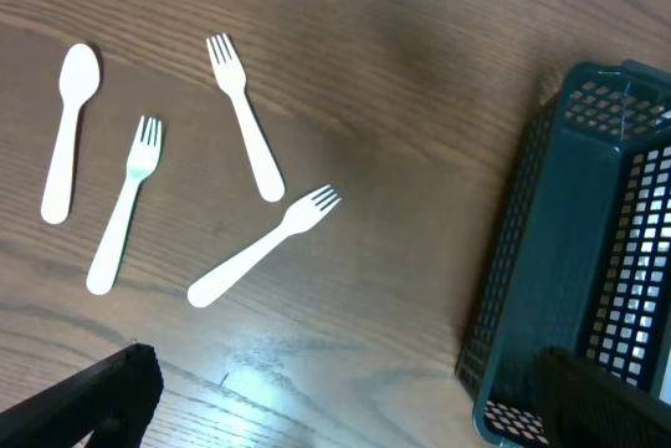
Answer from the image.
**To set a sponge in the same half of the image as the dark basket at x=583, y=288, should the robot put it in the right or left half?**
right

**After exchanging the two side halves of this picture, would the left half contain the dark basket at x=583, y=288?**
yes

